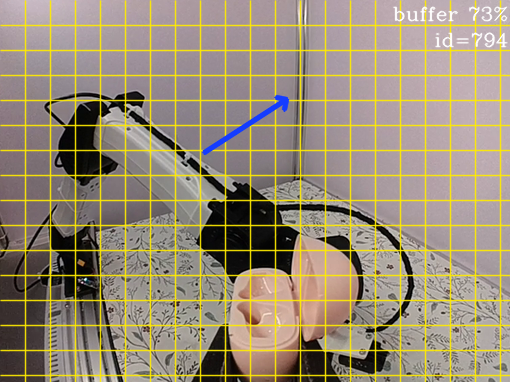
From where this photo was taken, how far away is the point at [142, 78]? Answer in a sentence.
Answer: Along the camera's viewing axis, the point at [142, 78] is 69.7 cm out.
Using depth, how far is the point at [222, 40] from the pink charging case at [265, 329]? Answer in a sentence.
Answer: Between the point at [222, 40] and the pink charging case at [265, 329], the distance is 84.7 cm.
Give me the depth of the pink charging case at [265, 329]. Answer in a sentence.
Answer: The depth of the pink charging case at [265, 329] is 7.7 cm.
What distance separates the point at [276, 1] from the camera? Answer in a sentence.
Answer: The point at [276, 1] lies at roughly 79.3 cm from the camera.
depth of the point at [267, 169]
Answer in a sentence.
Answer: The image puts the point at [267, 169] at a depth of 102.4 cm.
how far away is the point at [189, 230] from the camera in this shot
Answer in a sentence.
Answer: The distance from the camera to the point at [189, 230] is 29.3 cm.
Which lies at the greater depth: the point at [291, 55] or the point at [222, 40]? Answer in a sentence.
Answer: Out of the point at [291, 55] and the point at [222, 40], the one further from the camera is the point at [291, 55].
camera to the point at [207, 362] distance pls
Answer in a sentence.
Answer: The range from the camera to the point at [207, 362] is 7.0 cm.
